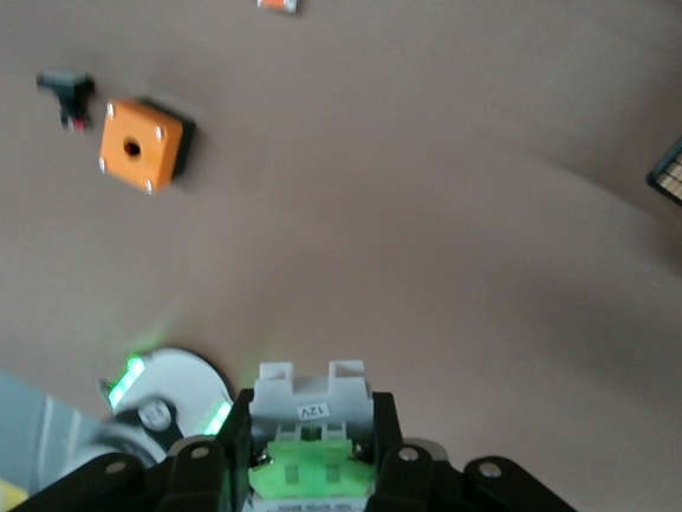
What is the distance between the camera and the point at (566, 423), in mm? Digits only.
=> 608
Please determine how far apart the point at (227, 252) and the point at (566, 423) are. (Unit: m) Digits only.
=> 0.508
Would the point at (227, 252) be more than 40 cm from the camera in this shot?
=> yes
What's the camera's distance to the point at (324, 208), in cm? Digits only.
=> 54.9
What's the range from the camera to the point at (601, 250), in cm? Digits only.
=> 50.2
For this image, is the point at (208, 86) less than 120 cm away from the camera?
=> yes
